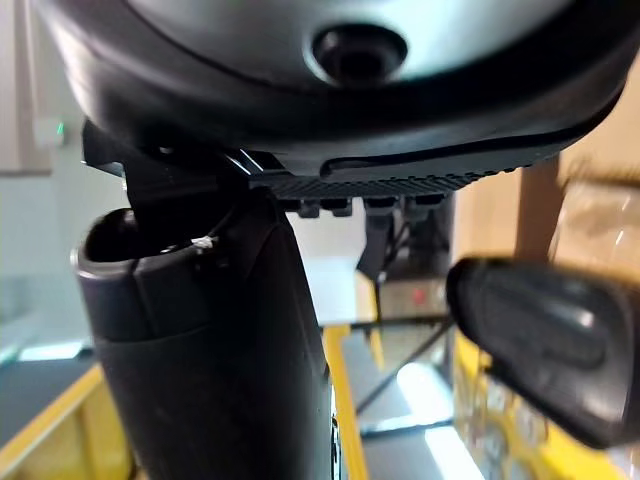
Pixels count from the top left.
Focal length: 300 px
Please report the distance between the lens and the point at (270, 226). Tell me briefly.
It's about 2.7 in away.
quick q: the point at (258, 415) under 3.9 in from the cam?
Yes.
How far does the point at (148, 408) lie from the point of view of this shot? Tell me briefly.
2.3 in or so.
